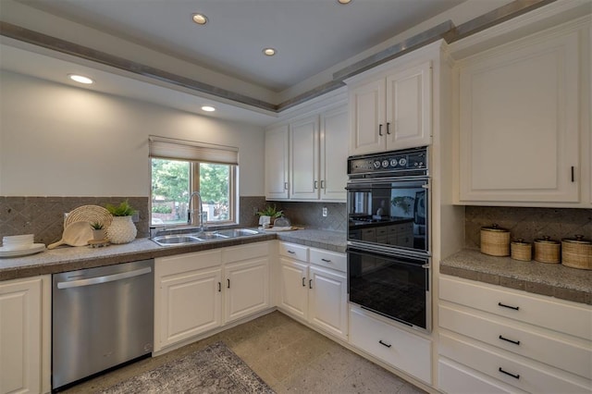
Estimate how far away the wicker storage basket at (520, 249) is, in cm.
171.1
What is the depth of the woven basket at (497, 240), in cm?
182.4
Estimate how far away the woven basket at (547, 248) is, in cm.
164.5
